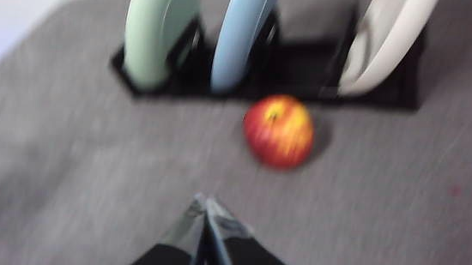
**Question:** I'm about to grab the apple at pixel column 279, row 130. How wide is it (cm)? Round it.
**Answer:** 7 cm

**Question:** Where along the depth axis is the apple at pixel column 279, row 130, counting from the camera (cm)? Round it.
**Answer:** 38 cm

